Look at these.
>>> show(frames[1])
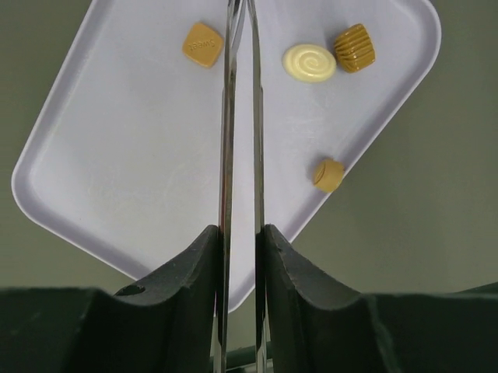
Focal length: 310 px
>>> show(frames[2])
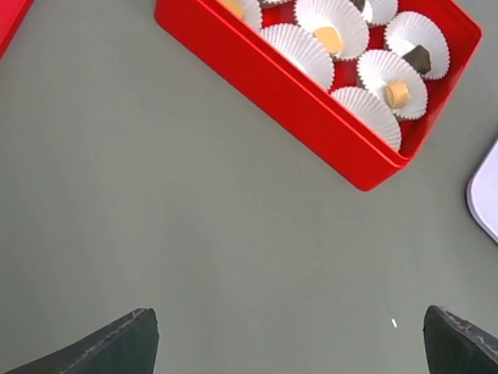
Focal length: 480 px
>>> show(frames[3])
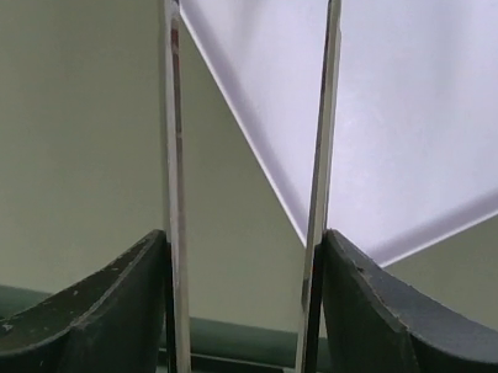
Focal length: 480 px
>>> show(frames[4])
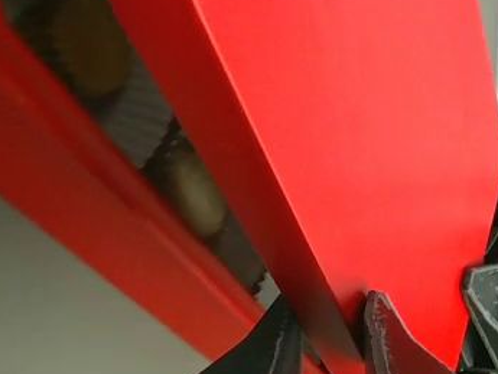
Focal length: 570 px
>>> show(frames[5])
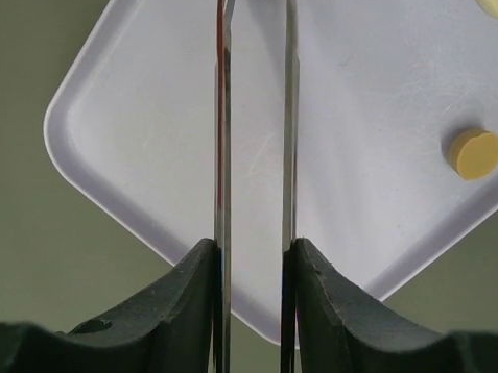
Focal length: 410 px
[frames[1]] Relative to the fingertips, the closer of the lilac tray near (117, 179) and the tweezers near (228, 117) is the tweezers.
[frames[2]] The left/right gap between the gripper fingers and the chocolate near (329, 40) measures 36 mm right.
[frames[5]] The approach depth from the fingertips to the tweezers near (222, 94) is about 105 mm.
